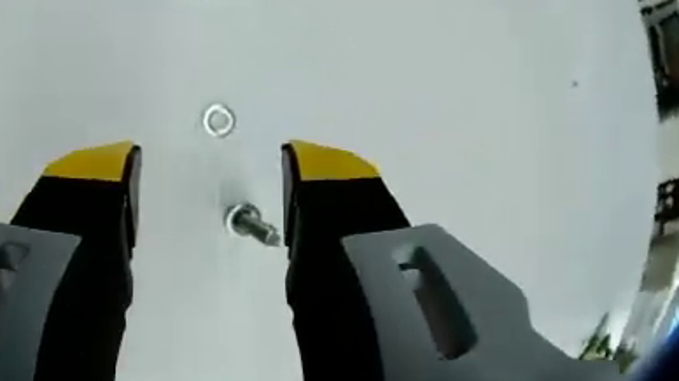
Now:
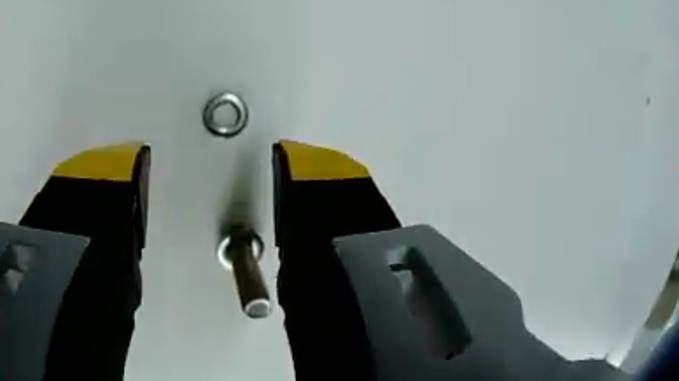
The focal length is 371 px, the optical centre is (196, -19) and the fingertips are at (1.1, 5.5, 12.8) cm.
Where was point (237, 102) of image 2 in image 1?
[225, 111]
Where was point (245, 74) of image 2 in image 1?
[228, 91]
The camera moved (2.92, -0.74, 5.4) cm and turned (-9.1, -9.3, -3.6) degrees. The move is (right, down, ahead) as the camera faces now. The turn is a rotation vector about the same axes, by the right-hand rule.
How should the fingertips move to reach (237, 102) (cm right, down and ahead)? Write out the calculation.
In image 1: (225, 111)
Lens distortion: too large to triangulate
Depth ≈ 15.3 cm
Right of the camera ≈ 1.8 cm
Down from the camera ≈ 5.2 cm
From the fingertips = (right, down, depth) - fingertips = (1.8, 5.2, 15.3) - (1.1, 5.5, 12.8) = (0.7, -0.3, 2.5) cm
If I closed now, would that point be between the fingertips? no
